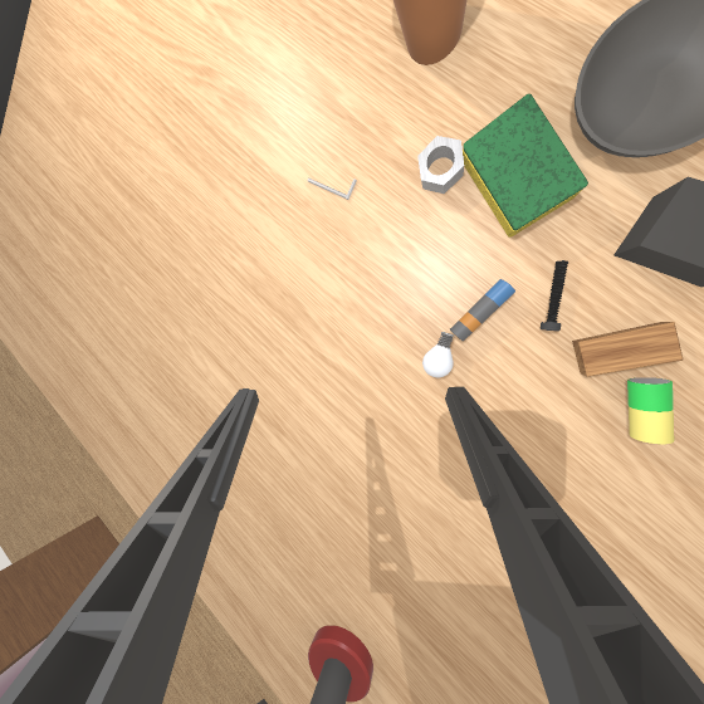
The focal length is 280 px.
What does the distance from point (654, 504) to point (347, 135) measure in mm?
470

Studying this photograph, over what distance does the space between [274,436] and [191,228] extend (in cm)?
31.1

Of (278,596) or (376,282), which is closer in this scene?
(376,282)

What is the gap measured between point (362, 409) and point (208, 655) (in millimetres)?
2738

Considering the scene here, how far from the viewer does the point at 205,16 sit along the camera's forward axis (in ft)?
1.116

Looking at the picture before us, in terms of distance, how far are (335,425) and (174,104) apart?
0.474m

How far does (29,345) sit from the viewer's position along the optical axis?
551 millimetres

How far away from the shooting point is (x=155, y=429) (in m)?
0.460

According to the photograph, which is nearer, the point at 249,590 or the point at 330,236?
the point at 330,236

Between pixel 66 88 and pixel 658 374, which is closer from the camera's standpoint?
pixel 658 374

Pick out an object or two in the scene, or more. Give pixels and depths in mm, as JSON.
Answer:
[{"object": "nut", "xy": [440, 152], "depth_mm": 266}, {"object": "sponge", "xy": [522, 166], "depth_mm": 230}, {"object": "bolt", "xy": [556, 297], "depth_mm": 248}, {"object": "bulb", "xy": [439, 357], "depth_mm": 272}, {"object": "hex key", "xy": [333, 190], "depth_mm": 310}, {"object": "battery", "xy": [483, 309], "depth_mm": 262}]

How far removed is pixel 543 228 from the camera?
255 millimetres

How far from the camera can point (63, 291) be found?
0.495 meters

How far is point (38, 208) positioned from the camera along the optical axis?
0.490m

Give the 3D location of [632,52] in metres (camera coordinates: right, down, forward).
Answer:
(0.219, -0.233, 0.216)

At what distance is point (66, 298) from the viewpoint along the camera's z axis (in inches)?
19.51

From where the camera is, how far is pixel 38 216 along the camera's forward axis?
0.493 metres

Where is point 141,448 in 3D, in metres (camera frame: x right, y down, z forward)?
(-0.362, 0.165, 0.477)
